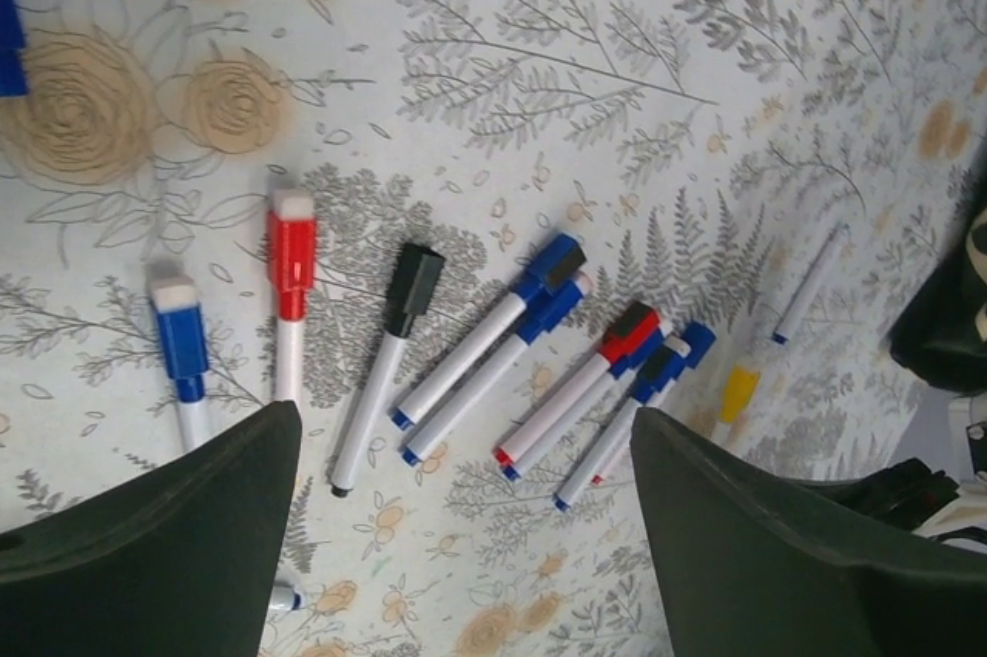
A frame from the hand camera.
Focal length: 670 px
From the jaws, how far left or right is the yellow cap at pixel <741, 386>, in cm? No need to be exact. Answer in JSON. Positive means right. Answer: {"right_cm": 17}
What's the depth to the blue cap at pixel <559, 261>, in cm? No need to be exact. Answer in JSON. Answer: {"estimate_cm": 27}
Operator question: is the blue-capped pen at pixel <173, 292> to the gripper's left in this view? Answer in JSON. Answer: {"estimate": true}
